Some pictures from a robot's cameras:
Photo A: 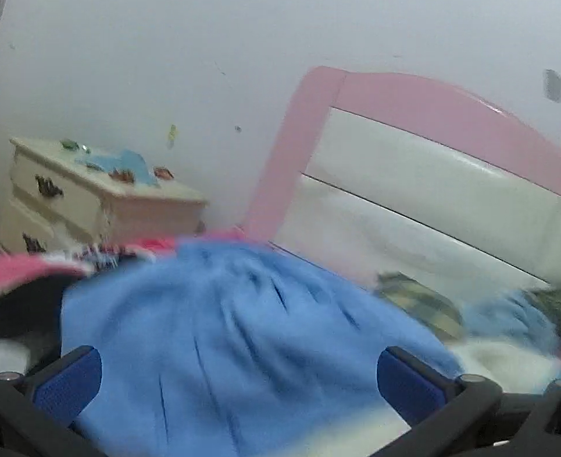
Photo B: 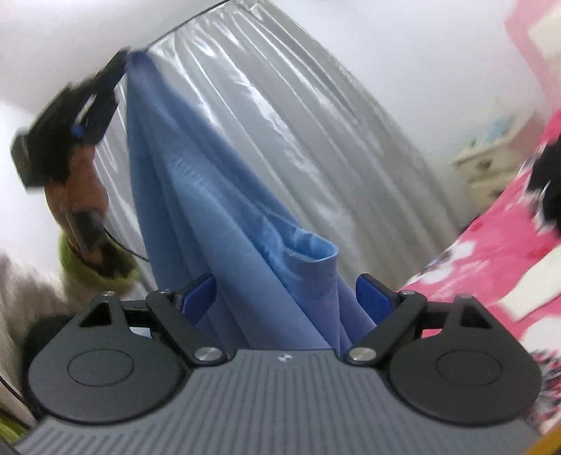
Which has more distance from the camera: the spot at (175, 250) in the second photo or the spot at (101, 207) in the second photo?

the spot at (101, 207) in the second photo

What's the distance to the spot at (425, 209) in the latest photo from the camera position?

1.522 m

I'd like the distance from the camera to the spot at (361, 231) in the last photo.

1.562 m

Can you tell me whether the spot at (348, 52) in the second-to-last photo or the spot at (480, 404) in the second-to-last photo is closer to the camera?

the spot at (480, 404) in the second-to-last photo

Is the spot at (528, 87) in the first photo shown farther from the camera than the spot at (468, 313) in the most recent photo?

yes

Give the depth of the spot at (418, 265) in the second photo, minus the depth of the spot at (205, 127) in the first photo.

0.201 m

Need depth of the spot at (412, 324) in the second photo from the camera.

0.075 m

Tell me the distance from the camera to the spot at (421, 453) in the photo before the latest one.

0.064 m

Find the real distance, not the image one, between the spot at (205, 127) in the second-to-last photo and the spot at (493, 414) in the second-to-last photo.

1.256 m

